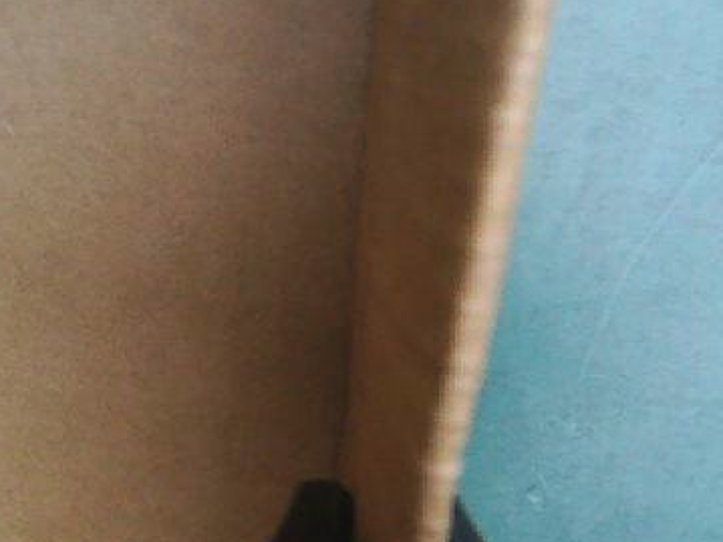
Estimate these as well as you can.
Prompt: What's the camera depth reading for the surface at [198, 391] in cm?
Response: 18.4 cm

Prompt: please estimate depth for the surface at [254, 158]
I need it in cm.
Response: 17.8 cm

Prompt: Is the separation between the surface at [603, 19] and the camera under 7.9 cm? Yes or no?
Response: No

